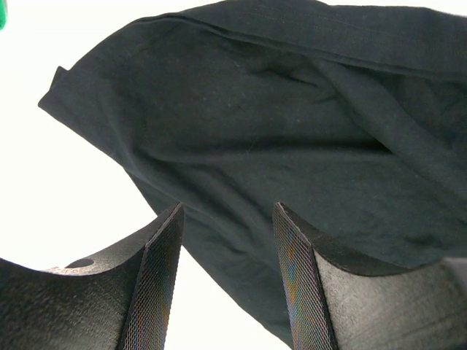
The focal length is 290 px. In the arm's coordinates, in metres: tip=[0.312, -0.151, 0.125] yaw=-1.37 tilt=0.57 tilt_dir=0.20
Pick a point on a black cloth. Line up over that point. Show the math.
Black cloth: pixel (234, 107)
Going straight down, the gripper lands at: (228, 160)
Error right in the image ≈ 0.005 m
Error up in the image ≈ 0.046 m
Image right, in the arm's axes = (cos(yaw), sin(yaw)) = (cos(-1.37), sin(-1.37)) = (0.199, -0.980)
Image up, in the arm's axes = (-sin(yaw), cos(yaw)) = (0.980, 0.199)
Move = error right × image right + error up × image up = 0.005 × (0.199, -0.980) + 0.046 × (0.980, 0.199) = (0.046, 0.004) m
New position = tip + move = (0.312, -0.151) + (0.046, 0.004) = (0.358, -0.147) m
Distance to move = √(0.046² + 0.004²) = 0.046 m
Lined up before moving (within 0.02 m)? 0.046 ≥ 0.02, so no
